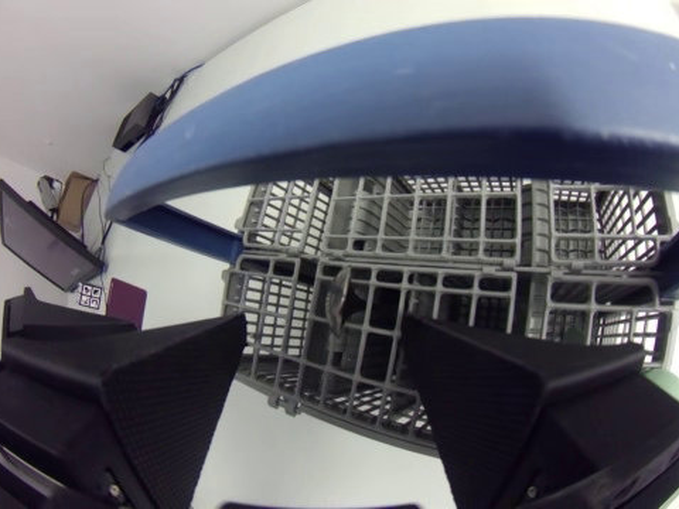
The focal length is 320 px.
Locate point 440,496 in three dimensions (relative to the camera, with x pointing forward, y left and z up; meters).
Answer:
(0.188, -0.080, -0.189)

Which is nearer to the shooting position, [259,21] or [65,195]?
[259,21]

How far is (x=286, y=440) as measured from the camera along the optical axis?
0.275 m

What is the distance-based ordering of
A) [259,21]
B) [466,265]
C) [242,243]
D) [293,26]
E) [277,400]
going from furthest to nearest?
[259,21], [293,26], [242,243], [277,400], [466,265]

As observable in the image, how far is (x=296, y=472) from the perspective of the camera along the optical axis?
25.9 centimetres

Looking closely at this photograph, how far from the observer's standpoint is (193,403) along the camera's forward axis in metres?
0.070

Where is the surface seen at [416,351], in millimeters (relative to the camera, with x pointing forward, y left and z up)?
(102, -26, -33)

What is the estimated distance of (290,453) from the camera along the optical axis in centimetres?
26.9

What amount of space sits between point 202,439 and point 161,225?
0.338 feet

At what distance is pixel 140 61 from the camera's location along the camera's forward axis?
2.118ft

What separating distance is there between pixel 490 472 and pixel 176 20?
84.5 centimetres

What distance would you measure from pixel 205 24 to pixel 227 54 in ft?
0.307

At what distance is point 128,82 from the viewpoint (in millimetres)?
733

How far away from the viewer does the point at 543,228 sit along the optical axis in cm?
10.1

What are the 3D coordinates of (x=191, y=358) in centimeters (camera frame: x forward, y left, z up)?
(7.0, 3.6, -2.6)

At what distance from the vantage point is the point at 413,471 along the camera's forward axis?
20.6 cm

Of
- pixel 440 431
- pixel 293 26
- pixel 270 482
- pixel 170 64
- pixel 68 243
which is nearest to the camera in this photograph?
pixel 440 431

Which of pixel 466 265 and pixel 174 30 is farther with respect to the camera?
pixel 174 30

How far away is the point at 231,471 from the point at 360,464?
179 mm

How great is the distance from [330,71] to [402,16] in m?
0.423

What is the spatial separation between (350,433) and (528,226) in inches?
8.71

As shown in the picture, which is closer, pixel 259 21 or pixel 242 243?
pixel 242 243

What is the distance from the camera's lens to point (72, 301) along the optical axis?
35.59 inches
